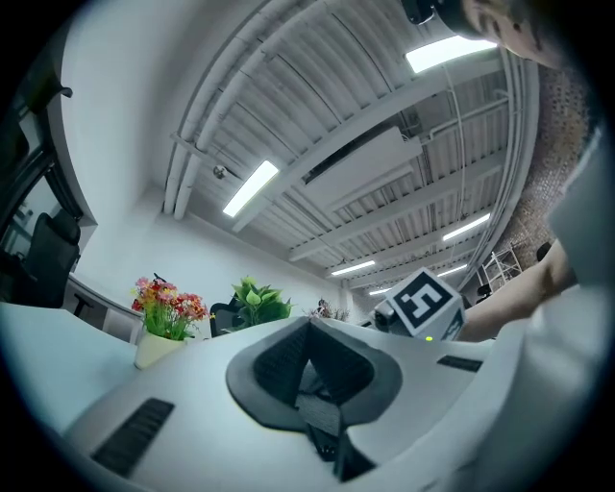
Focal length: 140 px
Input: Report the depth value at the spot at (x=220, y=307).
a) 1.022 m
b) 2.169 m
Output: a) 1.022 m
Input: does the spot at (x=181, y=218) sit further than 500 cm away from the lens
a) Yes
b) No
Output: b) No
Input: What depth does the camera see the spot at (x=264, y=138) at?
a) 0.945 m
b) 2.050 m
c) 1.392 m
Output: b) 2.050 m
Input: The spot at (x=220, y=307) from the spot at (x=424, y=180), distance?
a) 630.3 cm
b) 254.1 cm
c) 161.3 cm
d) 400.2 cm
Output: d) 400.2 cm
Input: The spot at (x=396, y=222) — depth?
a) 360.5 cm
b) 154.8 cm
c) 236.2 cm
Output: a) 360.5 cm
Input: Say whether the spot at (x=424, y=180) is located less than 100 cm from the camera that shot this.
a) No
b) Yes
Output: a) No
